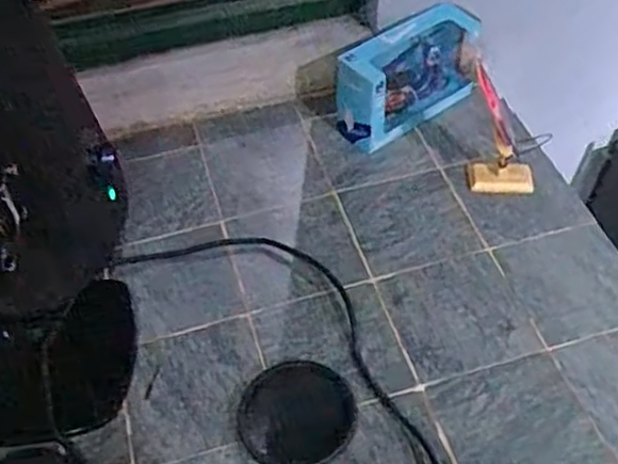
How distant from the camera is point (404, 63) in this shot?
1.038 m

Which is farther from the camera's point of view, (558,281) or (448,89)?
(448,89)

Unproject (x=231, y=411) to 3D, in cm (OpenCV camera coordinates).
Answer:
(-8.1, 18.8, 75.3)

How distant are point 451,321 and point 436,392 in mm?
95

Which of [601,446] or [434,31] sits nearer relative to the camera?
[601,446]

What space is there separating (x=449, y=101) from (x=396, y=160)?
0.462ft

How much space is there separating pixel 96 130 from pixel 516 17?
866mm

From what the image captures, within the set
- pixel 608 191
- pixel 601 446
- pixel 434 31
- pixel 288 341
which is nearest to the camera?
pixel 601 446

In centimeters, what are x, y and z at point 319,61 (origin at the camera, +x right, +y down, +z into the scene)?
(1.5, -25.1, 105.5)

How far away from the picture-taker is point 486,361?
2.568ft

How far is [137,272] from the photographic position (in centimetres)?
88.0

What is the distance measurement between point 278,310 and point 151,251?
0.189 metres

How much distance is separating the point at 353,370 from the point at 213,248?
0.801 feet

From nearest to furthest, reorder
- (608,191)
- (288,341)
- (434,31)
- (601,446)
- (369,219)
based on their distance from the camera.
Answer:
(601,446)
(288,341)
(369,219)
(434,31)
(608,191)

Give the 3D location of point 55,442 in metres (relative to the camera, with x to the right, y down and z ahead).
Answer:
(-0.255, 0.211, 0.726)

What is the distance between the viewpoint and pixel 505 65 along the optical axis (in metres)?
1.431

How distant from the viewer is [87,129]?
834mm

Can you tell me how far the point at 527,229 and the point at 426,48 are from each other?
1.007 feet

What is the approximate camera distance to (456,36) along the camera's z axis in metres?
1.044

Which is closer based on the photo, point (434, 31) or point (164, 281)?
point (164, 281)

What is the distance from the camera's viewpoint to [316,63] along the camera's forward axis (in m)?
1.058

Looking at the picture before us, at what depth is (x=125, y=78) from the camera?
101.7 cm

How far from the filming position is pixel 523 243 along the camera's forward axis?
0.901 meters
